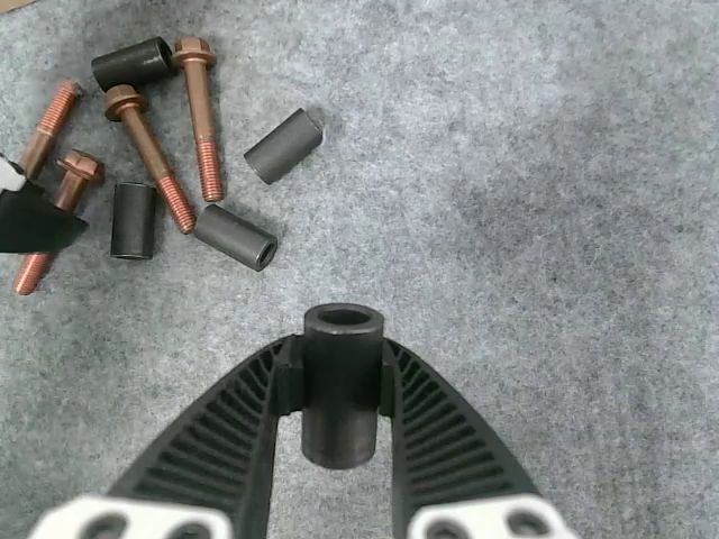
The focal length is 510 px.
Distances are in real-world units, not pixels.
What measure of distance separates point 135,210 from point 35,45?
0.109 meters

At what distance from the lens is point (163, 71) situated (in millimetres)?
238

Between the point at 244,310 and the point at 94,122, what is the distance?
0.390 ft

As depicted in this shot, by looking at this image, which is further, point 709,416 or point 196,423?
point 709,416

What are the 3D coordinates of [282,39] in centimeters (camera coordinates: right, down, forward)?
(-3.4, -10.6, 24.2)

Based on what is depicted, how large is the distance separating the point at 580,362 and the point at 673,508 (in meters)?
0.069

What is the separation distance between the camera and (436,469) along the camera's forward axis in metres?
0.088

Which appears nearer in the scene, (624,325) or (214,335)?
(624,325)

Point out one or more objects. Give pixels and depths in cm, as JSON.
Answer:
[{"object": "upright dark sleeve", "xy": [340, 409], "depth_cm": 12.3}]

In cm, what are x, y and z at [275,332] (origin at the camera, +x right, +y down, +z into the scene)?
(-3.6, 3.2, 23.4)

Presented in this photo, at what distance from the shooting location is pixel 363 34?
23.8cm

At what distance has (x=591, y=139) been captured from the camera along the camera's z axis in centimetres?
22.2

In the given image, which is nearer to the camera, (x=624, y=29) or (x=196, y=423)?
(x=196, y=423)

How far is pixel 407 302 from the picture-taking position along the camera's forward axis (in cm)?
22.8

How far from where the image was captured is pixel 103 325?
9.62 inches

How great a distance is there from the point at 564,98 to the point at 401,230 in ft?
0.300

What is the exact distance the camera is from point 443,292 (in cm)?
22.6

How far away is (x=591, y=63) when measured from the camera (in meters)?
0.224
